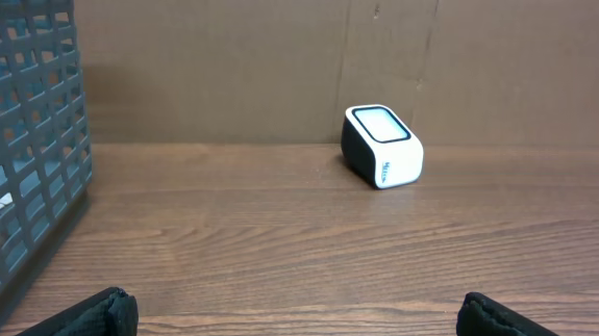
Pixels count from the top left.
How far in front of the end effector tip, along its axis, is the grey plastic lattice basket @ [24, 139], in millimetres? The grey plastic lattice basket @ [24, 139] is 182 millimetres ahead.
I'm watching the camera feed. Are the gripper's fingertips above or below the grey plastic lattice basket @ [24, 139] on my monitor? The gripper's fingertips appear below the grey plastic lattice basket @ [24, 139] in the image.
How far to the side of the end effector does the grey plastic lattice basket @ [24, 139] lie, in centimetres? 21.1 centimetres to the left, more or less.
